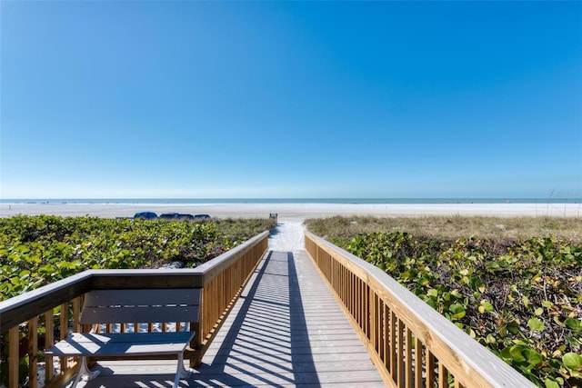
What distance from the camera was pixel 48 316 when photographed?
1.82m

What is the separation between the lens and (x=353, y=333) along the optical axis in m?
2.96

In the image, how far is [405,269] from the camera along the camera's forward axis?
353cm

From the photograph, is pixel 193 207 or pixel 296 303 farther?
pixel 193 207

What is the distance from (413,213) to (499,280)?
27.6m

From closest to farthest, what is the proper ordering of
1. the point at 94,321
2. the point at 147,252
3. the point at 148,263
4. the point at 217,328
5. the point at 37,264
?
the point at 94,321 < the point at 217,328 < the point at 37,264 < the point at 148,263 < the point at 147,252

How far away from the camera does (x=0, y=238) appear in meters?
5.49

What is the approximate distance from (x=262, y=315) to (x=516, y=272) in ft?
10.9

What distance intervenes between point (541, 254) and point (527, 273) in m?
0.75

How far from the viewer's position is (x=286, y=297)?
428cm

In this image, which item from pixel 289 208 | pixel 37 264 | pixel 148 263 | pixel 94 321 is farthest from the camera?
pixel 289 208

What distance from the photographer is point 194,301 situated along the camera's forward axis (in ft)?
7.32

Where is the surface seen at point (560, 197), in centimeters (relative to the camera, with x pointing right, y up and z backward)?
(1045, -14, -981)

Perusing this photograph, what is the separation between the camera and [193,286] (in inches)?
88.5

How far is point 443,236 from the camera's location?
836 cm

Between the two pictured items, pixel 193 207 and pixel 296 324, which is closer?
pixel 296 324

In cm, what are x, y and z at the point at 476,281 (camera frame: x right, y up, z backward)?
(186, -88, -255)

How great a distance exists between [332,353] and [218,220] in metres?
16.9

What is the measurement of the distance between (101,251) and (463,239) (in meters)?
6.81

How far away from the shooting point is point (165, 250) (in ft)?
19.1

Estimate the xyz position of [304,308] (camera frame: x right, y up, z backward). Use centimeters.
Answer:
(20, -171, -377)

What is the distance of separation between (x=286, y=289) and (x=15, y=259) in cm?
389

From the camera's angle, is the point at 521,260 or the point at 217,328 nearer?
the point at 217,328
